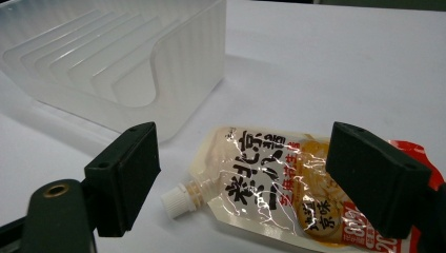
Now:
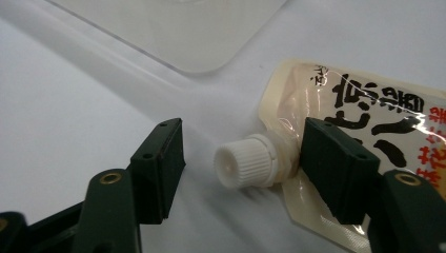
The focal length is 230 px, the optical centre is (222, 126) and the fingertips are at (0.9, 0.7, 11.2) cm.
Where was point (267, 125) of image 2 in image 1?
[191, 174]
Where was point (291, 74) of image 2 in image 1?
[215, 135]
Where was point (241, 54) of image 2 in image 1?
[186, 126]
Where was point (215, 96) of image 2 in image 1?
[169, 156]
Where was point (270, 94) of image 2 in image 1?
[202, 149]
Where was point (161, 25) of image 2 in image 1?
[132, 115]
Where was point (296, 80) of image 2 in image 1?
[217, 138]
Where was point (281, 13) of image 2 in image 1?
[212, 94]
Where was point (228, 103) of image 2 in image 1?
[177, 159]
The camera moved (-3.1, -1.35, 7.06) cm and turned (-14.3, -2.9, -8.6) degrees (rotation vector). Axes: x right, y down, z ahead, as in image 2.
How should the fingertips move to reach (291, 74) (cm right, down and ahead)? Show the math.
Match in image 1: (215, 135)
Lens distortion: small
Corrected for the turn = (215, 135) rotated by (14.3, 2.9, 8.6) degrees = (230, 77)
Disparity in x = 230 - 291 = -61 px
Pixels from centre = 230 - 222 = 8 px
Depth = (focal length × move right - pixels from centre × move ahead) / disparity = (230 × (-3.1) - 8 × 7.06) / (-61) = (-713 - 56.48) / (-61) = -769.48 / (-61) = 12.6 cm
Right of the camera = (x - centre x) × depth / focal length = (291 - 222) × 12.6 / 230 = 3.8 cm
Down from the camera = (y - centre y) × depth / focal length = (74 - 126) × 12.6 / 230 = -2.8 cm
Offset = (right, down, depth) - fingertips = (3.8, -2.8, 12.6) - (0.9, 0.7, 11.2) = (2.9, -3.5, 1.4) cm
Is that point where the fingertips would close? no
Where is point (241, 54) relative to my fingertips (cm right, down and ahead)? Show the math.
Match in image 1: (186, 126)
Lens distortion: small
Corrected for the turn = (186, 126) rotated by (14.3, 2.9, 8.6) degrees = (202, 63)
Disparity in x = 202 - 241 = -39 px
Pixels from centre = 202 - 222 = -20 px
Depth = (focal length × move right - pixels from centre × move ahead) / disparity = (230 × (-3.1) - (-20) × 7.06) / (-39) = (-713 - (-141.2)) / (-39) = -571.8 / (-39) = 14.7 cm
Right of the camera = (x - centre x) × depth / focal length = (241 - 222) × 14.7 / 230 = 1.2 cm
Down from the camera = (y - centre y) × depth / focal length = (54 - 126) × 14.7 / 230 = -4.6 cm
Offset = (right, down, depth) - fingertips = (1.2, -4.6, 14.7) - (0.9, 0.7, 11.2) = (0.3, -5.3, 3.5) cm
Is that point where the fingertips would close? no
